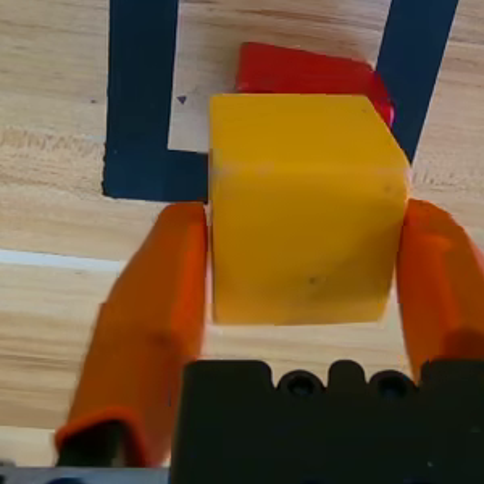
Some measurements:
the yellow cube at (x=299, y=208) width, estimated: 40 millimeters
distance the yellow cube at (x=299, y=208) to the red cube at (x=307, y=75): 66 millimeters
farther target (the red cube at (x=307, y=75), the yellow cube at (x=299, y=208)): the red cube
